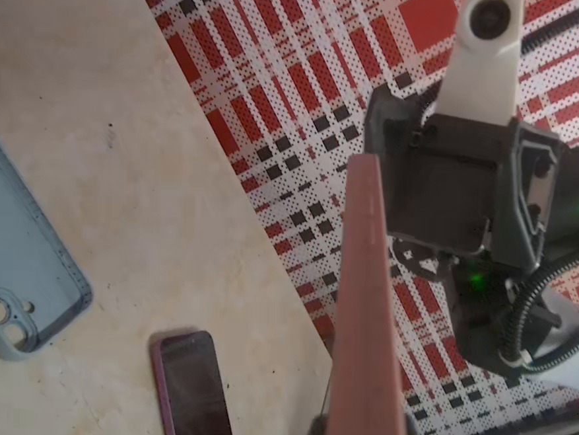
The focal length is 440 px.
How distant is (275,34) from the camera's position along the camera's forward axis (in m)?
0.635

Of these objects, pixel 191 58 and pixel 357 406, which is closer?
pixel 357 406

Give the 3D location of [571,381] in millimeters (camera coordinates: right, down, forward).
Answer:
(217, 117, 319)

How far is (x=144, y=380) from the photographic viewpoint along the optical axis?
15.01 inches

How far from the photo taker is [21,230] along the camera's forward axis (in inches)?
13.20

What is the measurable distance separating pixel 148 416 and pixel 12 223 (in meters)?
0.164

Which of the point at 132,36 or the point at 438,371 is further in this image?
the point at 438,371

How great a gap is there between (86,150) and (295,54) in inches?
13.01

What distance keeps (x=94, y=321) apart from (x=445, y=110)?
0.944 feet

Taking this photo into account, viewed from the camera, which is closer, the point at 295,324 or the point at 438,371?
the point at 295,324

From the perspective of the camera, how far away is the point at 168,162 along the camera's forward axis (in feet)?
1.684

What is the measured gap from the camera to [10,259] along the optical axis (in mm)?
322

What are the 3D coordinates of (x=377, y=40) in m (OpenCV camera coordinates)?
(0.127, -0.233, 0.602)

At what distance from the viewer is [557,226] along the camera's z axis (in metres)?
0.276

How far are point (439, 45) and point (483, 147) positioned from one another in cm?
41.7

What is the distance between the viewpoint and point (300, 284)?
2.477ft

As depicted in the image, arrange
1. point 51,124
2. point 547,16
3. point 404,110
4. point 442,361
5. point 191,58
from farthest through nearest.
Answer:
point 442,361
point 191,58
point 547,16
point 51,124
point 404,110

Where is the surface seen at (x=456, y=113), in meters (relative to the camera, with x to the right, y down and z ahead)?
(0.098, -0.057, 0.243)

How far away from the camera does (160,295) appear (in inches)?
16.90

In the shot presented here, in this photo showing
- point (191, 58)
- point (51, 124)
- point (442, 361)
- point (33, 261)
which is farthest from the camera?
point (442, 361)

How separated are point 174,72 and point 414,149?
0.432m

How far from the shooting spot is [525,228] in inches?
7.18

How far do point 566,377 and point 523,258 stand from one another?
0.184 meters
